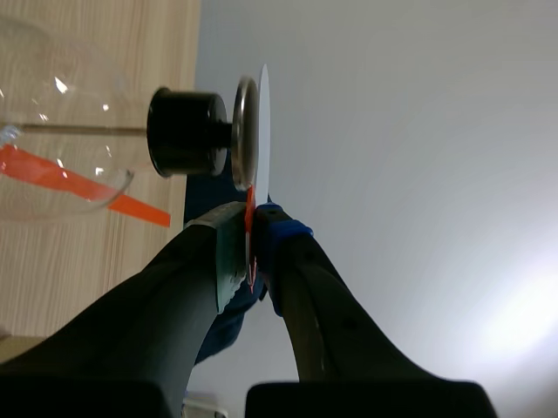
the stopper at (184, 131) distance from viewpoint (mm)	137
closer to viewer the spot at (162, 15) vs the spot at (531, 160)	spot at (162, 15)
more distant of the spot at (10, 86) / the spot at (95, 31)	spot at (95, 31)
